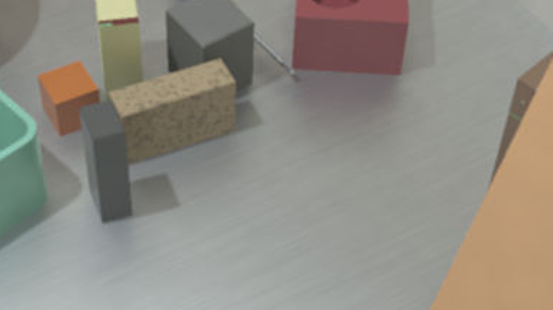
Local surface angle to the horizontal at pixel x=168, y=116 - 90 degrees
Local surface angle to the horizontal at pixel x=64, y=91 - 1 degree
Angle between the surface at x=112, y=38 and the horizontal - 90 degrees
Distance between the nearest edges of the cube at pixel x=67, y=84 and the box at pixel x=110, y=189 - 4.7 centimeters
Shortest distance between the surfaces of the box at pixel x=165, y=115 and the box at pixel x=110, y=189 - 1.4 centimeters
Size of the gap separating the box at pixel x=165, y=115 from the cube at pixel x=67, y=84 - 1.8 centimeters
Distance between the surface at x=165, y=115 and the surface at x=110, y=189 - 5.8 centimeters
